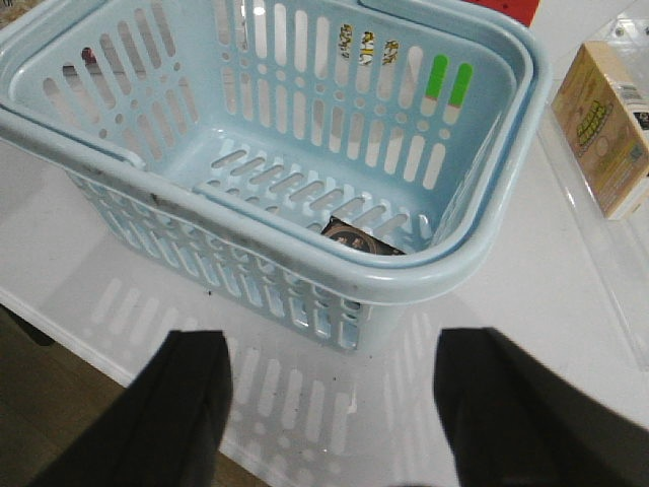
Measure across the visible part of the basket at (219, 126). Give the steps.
Actual span ≈ 23.4 cm
Opposite edges: (70, 175), (515, 175)
Span in the image = 515 - 70 = 445 px
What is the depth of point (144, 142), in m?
0.436
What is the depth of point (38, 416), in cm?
114.2
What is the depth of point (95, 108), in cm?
38.6
